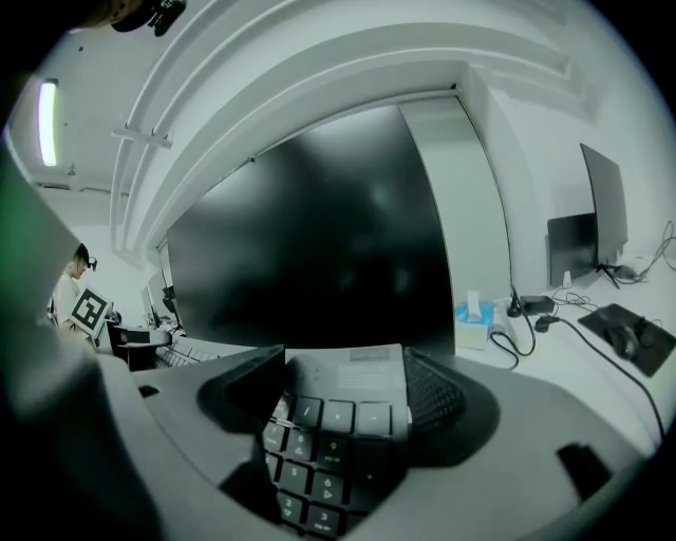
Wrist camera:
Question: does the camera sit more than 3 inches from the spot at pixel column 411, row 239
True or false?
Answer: true

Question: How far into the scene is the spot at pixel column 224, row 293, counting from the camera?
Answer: roughly 9.0 inches

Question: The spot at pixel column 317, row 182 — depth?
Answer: roughly 6.8 inches

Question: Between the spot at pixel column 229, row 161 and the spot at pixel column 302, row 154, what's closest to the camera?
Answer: the spot at pixel column 302, row 154

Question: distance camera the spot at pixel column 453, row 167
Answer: roughly 21.7 inches

